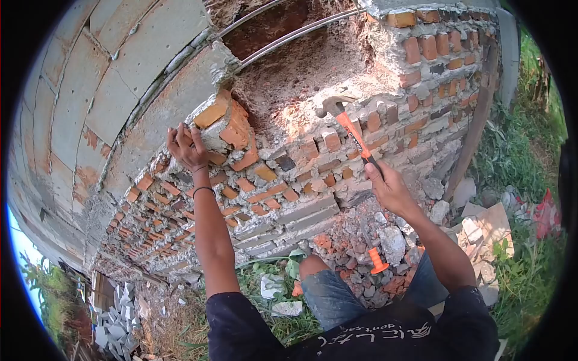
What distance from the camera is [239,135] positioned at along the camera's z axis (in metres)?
0.435

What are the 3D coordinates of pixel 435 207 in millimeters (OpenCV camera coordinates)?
(603, 92, 596)

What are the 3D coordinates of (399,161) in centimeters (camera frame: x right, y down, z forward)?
(42.4, -9.5, 63.5)

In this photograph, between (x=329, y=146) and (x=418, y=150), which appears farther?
(x=418, y=150)

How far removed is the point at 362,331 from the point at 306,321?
0.667 meters

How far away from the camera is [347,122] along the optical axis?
312 mm

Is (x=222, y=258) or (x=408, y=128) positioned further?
(x=408, y=128)

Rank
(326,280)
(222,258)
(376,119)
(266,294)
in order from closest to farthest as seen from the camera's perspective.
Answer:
1. (222,258)
2. (376,119)
3. (326,280)
4. (266,294)

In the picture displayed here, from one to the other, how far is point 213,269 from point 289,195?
437 mm

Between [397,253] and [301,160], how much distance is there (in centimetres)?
49.4

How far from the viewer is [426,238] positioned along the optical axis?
274 millimetres

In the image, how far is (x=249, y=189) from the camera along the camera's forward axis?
61.2cm

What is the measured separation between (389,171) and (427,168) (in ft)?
1.724

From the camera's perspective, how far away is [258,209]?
0.705 m

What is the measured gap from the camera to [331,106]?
0.305 meters

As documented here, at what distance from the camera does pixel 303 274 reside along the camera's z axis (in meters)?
0.595

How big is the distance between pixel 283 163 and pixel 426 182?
2.105 feet

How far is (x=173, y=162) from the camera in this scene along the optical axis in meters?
0.451

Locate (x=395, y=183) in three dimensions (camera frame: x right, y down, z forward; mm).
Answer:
(188, -4, 297)

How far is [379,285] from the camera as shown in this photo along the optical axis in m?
0.661

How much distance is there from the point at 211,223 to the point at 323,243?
624 millimetres

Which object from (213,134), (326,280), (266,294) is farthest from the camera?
(266,294)

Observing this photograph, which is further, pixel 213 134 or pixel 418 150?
pixel 418 150
